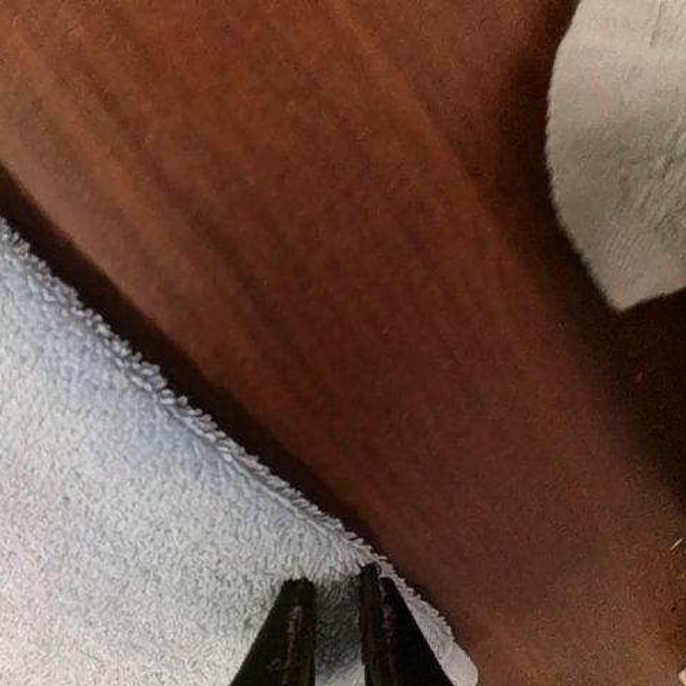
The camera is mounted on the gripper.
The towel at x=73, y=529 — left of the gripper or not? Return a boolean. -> true
